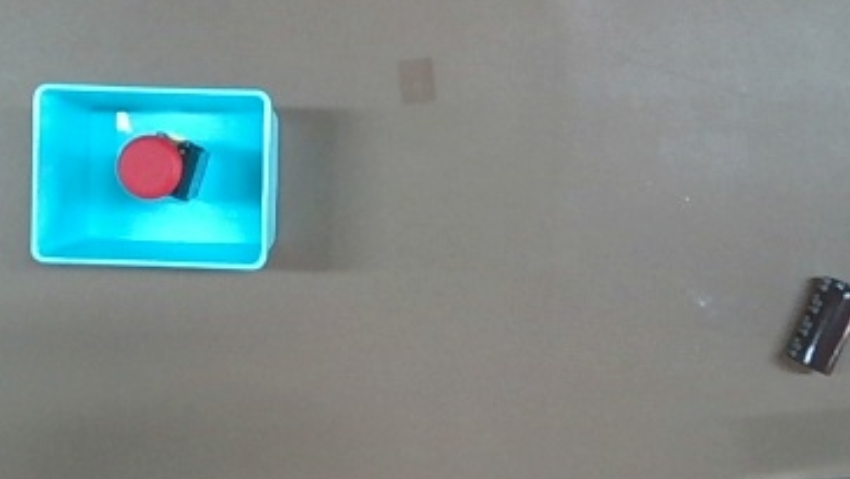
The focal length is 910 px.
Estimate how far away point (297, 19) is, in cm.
61.1
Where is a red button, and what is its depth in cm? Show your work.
Pixel: (150, 164)
Edge pixels: (117, 165), (183, 165)
Span in the image = 183 - 117 = 66 px
Real span ≈ 3.8 cm
Distance = focal length * real span / span in the image = 910 * 3.8 / 66 = 52.4 cm
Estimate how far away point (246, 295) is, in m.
0.617
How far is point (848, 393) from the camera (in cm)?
61.8
